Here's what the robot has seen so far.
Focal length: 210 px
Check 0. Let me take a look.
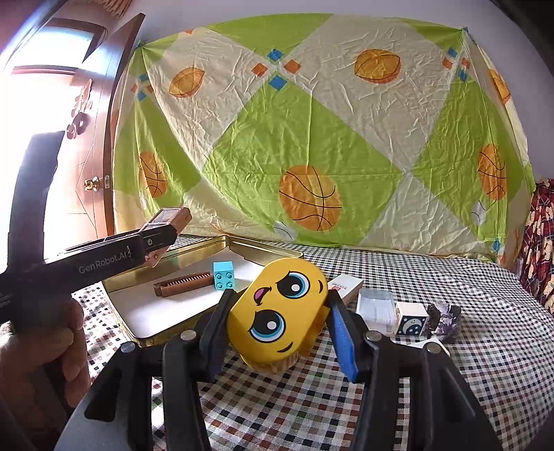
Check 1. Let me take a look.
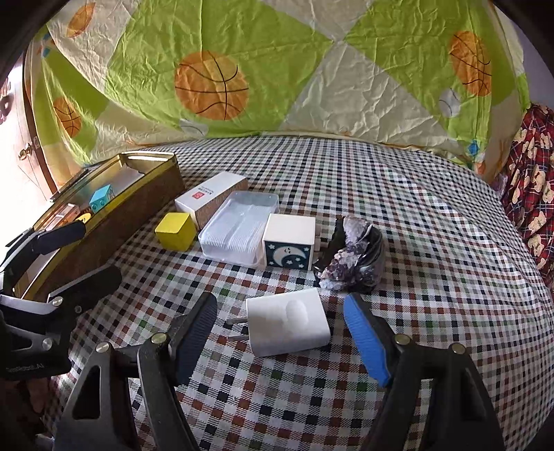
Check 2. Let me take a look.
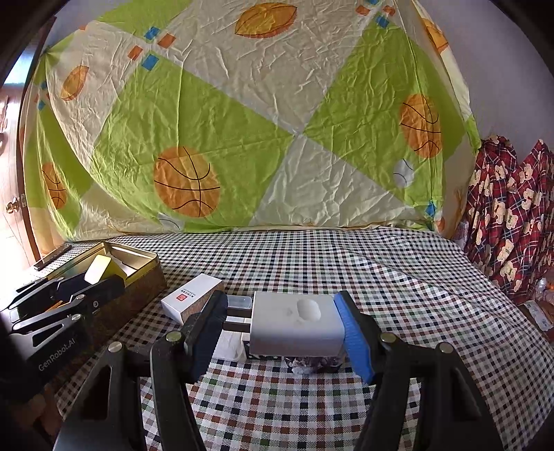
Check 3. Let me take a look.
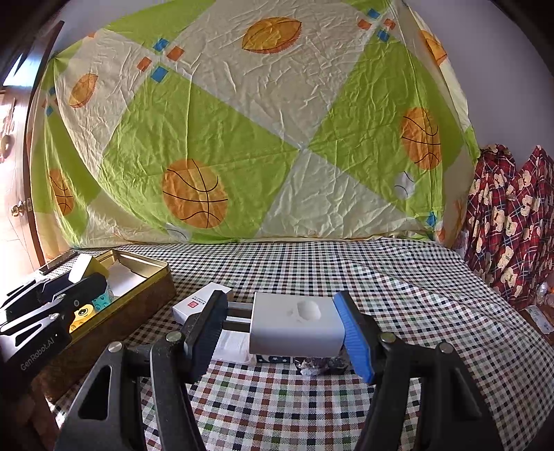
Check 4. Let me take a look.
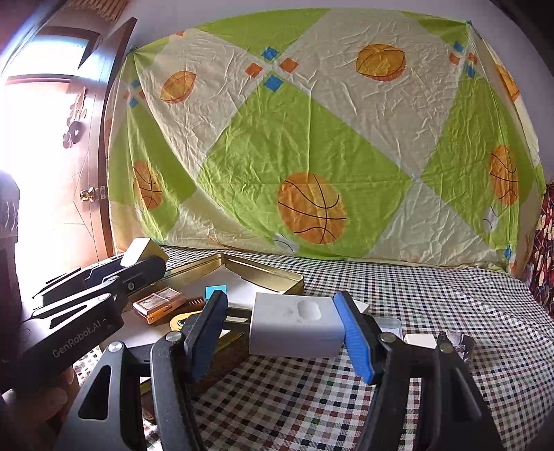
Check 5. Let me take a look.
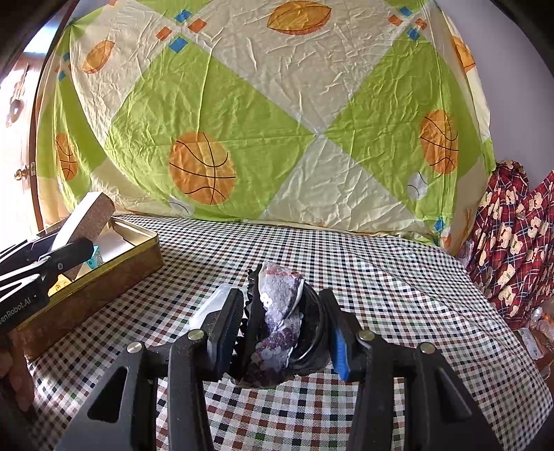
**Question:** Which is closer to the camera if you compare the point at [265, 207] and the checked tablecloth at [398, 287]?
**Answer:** the checked tablecloth at [398, 287]

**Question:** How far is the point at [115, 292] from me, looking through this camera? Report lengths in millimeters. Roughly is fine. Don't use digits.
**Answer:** two hundred twelve millimetres

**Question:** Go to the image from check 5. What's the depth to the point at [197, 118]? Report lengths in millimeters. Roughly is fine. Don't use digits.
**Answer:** three hundred sixty-three millimetres

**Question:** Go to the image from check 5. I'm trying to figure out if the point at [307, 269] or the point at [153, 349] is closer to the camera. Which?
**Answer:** the point at [153, 349]

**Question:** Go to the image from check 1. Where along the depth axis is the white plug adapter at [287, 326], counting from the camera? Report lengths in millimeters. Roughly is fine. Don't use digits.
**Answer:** one hundred sixteen millimetres

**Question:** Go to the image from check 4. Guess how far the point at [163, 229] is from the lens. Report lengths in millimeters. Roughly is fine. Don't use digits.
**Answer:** five hundred eighty-nine millimetres

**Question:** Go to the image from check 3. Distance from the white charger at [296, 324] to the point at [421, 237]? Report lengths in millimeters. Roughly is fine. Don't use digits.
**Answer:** five hundred eight millimetres

